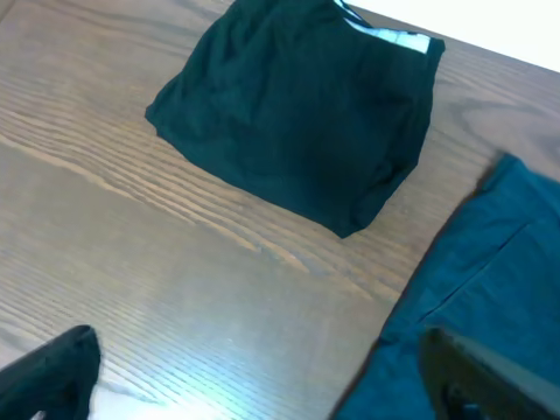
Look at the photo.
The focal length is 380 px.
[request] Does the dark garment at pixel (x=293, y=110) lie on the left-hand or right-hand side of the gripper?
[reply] Right
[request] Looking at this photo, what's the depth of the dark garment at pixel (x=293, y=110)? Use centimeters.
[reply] Approx. 43.0 cm
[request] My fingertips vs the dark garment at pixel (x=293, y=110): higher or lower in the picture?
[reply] Lower
